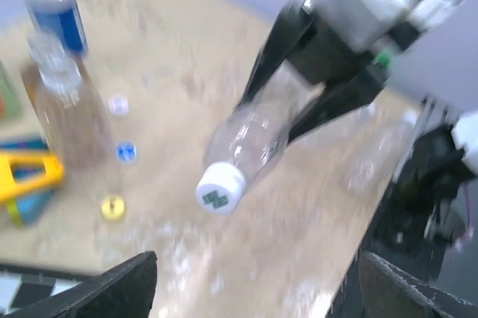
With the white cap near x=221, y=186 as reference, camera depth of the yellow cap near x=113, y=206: farther.
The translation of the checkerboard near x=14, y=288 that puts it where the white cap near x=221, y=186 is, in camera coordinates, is 9.7 inches right, 4.0 inches up and 5.9 inches back.
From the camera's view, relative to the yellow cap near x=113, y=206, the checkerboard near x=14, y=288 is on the left.
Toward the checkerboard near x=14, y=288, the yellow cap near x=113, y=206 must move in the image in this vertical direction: down.
